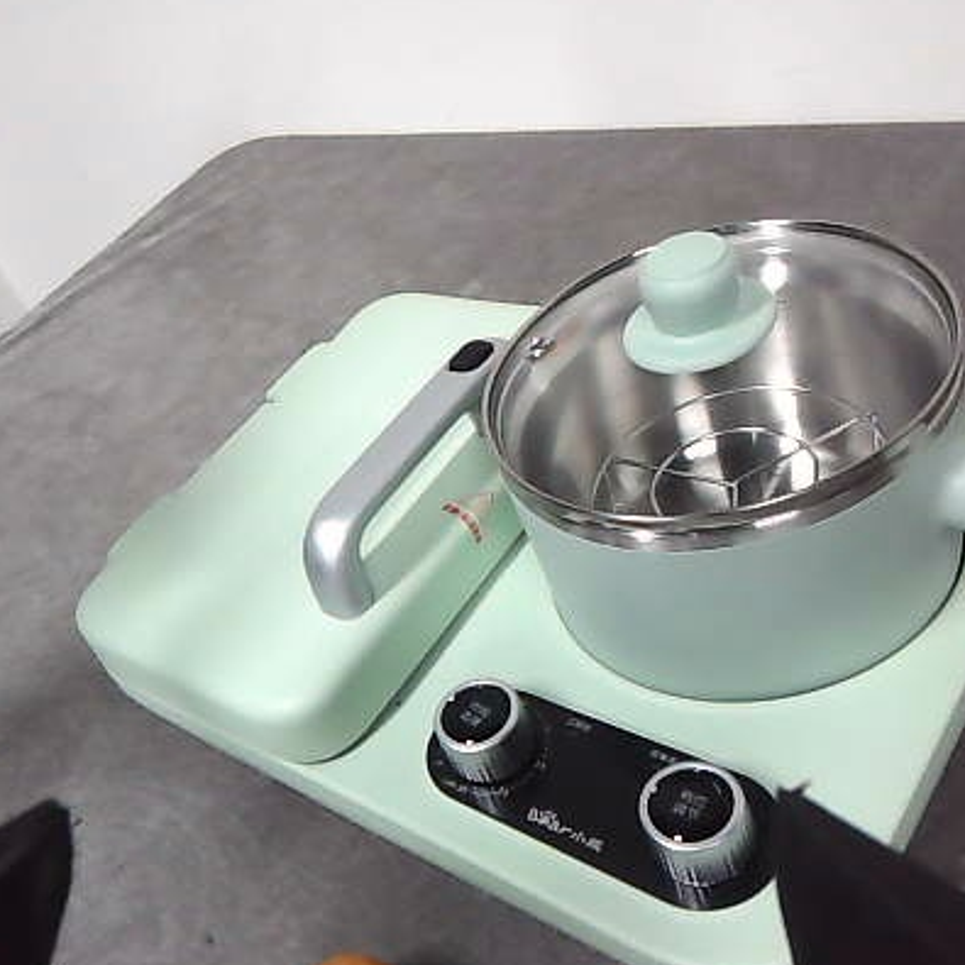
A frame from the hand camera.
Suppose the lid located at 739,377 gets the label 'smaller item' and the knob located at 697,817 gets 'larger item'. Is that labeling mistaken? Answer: yes
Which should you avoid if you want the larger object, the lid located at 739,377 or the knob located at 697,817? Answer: the knob
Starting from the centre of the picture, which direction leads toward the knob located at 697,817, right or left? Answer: right
